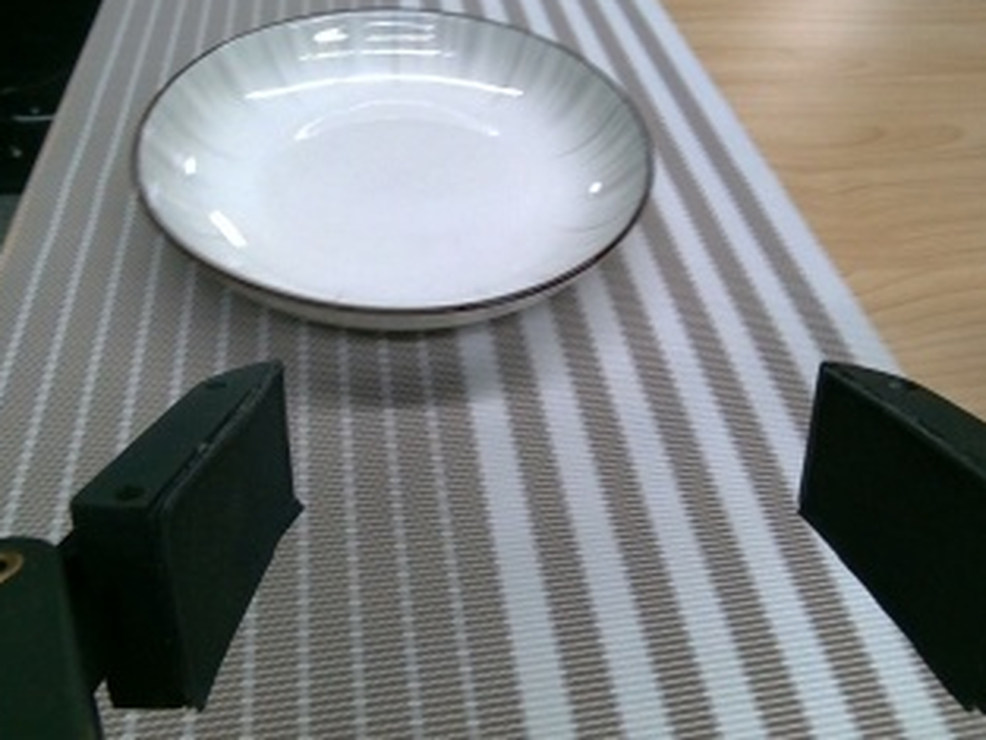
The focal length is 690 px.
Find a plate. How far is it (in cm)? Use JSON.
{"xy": [392, 159], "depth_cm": 27.8}
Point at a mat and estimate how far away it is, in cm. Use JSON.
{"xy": [530, 518], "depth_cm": 19.2}
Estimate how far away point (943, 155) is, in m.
0.325
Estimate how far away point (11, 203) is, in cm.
119.6
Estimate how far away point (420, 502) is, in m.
0.192
